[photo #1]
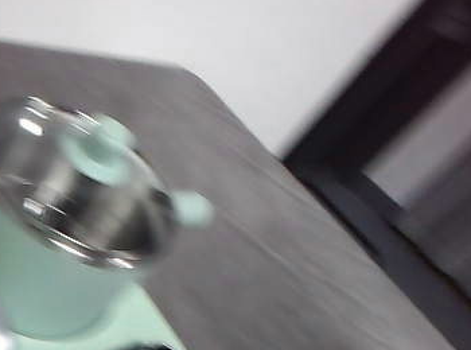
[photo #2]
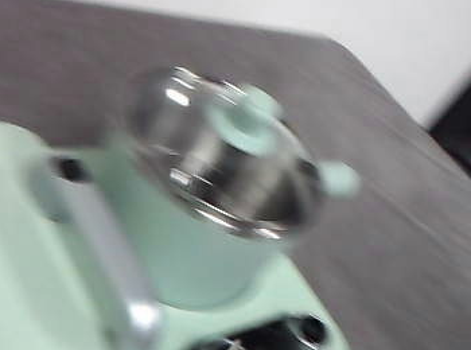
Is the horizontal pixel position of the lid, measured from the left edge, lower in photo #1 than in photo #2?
yes
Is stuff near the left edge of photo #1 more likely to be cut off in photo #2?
no
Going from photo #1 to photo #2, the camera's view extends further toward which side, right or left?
left
